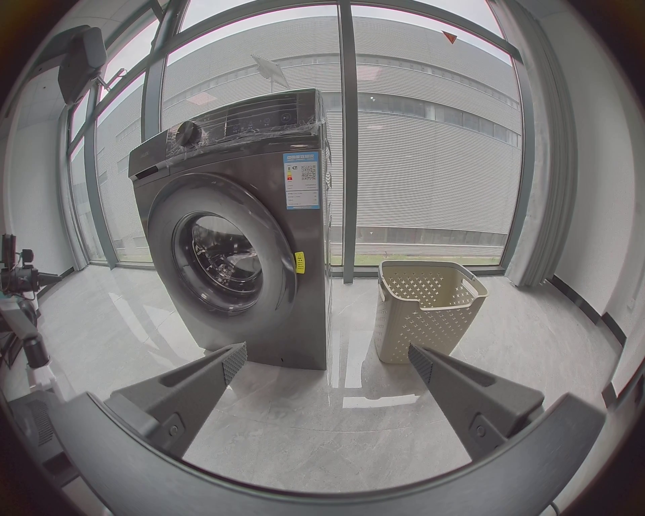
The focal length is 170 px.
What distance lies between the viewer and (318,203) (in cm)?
33.7

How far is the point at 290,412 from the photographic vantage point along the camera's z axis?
0.462 meters

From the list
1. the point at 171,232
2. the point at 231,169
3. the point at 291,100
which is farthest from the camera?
the point at 171,232

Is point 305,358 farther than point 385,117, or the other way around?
point 385,117

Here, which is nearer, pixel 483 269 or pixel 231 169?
pixel 231 169

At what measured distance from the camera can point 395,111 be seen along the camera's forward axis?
77.7 cm

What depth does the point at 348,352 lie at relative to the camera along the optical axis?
68.4cm

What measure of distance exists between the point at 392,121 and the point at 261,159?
3.088 feet

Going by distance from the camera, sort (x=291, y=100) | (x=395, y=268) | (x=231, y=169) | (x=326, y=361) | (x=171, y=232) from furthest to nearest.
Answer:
(x=395, y=268), (x=326, y=361), (x=171, y=232), (x=231, y=169), (x=291, y=100)

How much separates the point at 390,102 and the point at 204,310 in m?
1.342

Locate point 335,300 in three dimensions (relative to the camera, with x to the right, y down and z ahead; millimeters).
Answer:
(80, 254, 1013)

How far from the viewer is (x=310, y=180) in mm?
318

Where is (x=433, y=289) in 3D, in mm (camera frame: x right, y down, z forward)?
(507, 146, 710)

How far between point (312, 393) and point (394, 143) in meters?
1.291

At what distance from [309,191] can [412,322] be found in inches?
19.32

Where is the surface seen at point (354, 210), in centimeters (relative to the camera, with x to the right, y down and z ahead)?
(18.6, -26.6, 96.8)

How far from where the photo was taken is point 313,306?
1.481ft

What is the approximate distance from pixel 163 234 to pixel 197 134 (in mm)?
304

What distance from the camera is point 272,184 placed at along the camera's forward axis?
32.6 cm

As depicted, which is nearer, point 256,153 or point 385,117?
point 256,153

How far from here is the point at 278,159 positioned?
0.302 m

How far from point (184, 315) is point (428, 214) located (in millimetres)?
1453

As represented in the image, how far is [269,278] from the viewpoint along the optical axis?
0.428m
